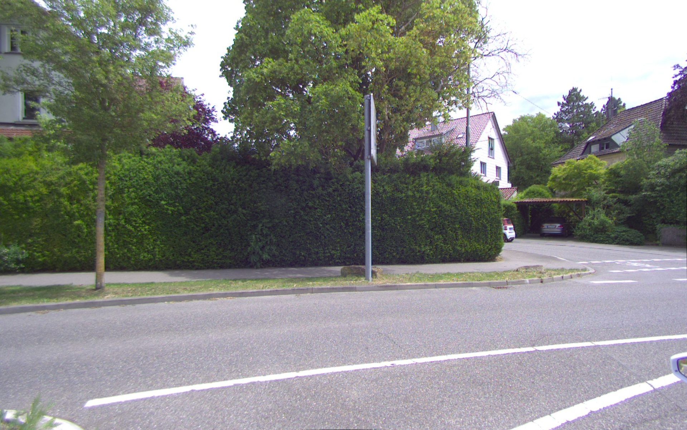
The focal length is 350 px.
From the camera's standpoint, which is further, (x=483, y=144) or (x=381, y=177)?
(x=483, y=144)

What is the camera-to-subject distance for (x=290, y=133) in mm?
10036

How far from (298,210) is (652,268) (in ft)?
39.2

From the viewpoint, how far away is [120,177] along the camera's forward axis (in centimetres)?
1082

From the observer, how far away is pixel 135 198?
10.9 meters

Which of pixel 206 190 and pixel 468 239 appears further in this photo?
pixel 468 239

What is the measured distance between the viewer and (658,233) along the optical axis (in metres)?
20.9

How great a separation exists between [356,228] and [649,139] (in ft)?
80.0

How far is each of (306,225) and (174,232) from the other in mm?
4183

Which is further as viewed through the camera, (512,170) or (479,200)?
(512,170)

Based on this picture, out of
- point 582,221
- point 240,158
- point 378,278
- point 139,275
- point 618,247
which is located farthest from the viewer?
point 582,221

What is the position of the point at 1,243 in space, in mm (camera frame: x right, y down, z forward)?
(-9983, 714, 10192)

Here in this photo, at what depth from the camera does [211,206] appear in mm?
11345

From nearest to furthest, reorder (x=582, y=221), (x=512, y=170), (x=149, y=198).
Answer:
1. (x=149, y=198)
2. (x=582, y=221)
3. (x=512, y=170)

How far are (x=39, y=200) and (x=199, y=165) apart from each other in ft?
15.0

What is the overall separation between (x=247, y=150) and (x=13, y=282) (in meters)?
6.82

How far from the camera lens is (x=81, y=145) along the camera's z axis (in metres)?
7.19

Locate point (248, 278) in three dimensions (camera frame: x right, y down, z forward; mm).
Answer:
(-2518, 1497, 9065)

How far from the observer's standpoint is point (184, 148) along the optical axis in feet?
38.9

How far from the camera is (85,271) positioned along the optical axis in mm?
10199

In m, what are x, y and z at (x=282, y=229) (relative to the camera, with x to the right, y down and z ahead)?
(-2.14, 0.39, 11.83)

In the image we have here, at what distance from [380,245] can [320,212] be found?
95.9 inches

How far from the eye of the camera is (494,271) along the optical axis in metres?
10.5
